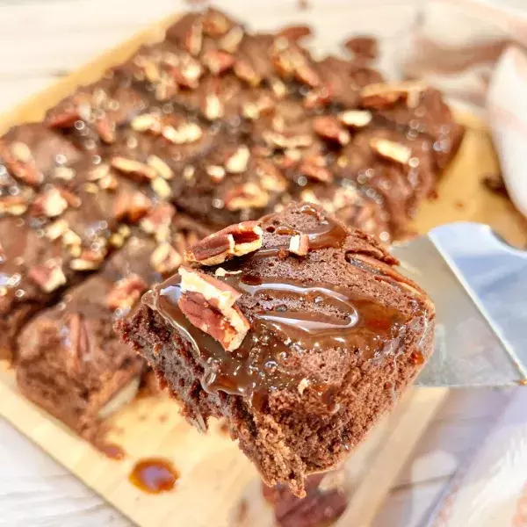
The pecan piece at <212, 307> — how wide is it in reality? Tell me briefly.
Width-wise, the pecan piece at <212, 307> comes in at 1.1cm.
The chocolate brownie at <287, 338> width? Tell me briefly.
The width of the chocolate brownie at <287, 338> is 5.5cm.
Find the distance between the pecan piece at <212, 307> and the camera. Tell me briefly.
The camera is separated from the pecan piece at <212, 307> by 17.6cm.
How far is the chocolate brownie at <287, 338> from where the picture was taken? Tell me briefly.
Looking through the camera, the chocolate brownie at <287, 338> is about 17.7cm away.
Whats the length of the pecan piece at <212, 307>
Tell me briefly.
The length of the pecan piece at <212, 307> is about 1.9cm.
